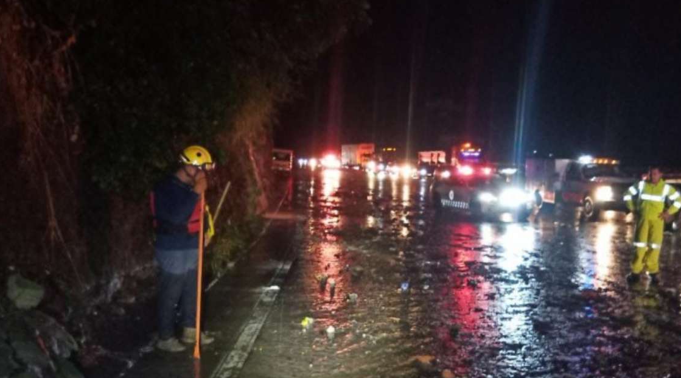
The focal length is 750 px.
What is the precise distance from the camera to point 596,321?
849cm

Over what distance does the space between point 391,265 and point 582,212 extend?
13.1m

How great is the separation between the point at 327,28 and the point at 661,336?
21.1 ft

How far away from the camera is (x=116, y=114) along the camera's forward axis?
8.06m

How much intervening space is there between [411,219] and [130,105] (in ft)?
46.5

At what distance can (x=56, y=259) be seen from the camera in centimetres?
719

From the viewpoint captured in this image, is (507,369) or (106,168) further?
(106,168)

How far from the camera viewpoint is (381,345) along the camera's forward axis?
7.35 m

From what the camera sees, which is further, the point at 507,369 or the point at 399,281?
the point at 399,281

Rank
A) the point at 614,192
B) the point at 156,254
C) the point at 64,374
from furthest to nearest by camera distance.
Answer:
the point at 614,192, the point at 156,254, the point at 64,374

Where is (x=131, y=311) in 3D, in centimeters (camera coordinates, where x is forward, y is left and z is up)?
(846, 235, -137)

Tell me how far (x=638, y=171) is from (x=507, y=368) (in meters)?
19.8

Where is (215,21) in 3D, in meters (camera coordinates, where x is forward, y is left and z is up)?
(9.00, 1.50, 2.01)

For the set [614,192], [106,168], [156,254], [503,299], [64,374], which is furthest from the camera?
[614,192]

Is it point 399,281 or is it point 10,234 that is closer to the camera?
point 10,234

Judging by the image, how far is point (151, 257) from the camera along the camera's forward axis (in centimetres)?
1001

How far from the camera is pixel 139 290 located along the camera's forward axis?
9297 mm

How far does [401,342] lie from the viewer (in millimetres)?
7464

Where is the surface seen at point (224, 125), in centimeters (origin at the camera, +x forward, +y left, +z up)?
(1043, 160, 89)

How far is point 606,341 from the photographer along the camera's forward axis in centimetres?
754

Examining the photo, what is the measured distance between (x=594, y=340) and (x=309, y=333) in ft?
9.57

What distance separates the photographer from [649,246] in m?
11.0

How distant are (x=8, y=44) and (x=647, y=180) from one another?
8.83 meters
